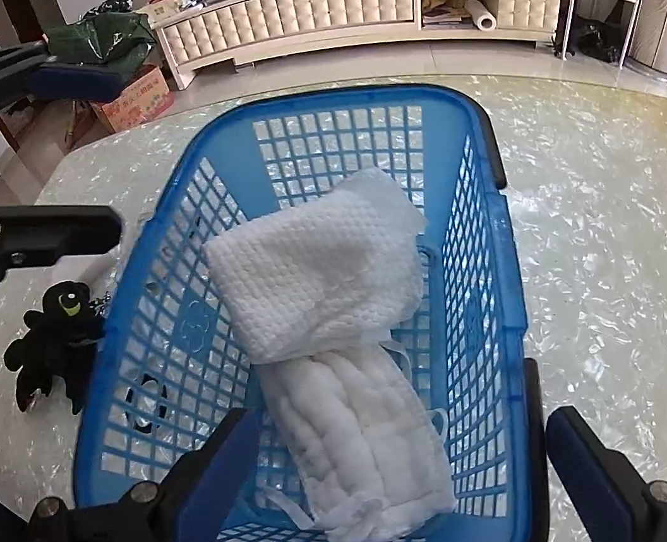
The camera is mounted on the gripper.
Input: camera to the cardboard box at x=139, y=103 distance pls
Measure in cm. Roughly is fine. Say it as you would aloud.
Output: one hundred forty-four centimetres
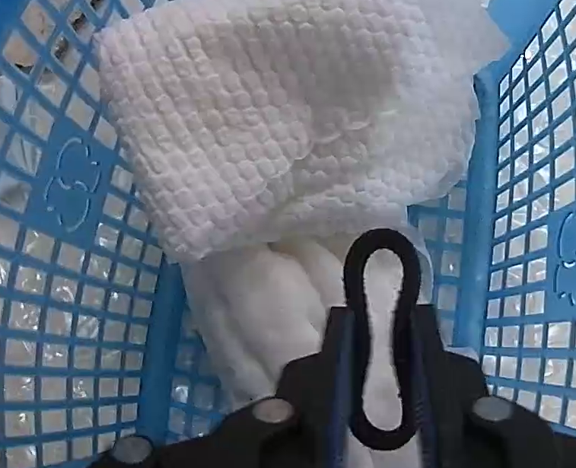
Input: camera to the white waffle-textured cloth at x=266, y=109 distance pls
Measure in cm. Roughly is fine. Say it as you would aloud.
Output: fourteen centimetres
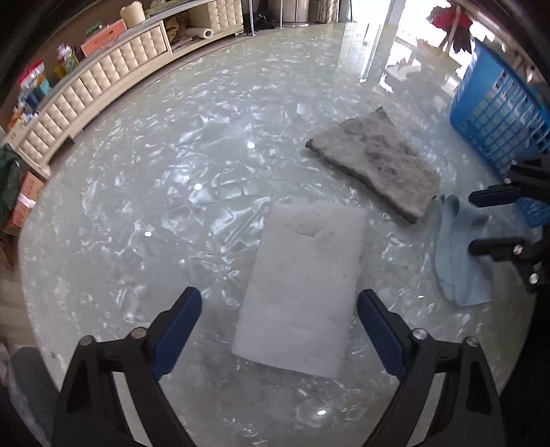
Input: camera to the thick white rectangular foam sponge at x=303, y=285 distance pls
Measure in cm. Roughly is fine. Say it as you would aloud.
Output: ten centimetres
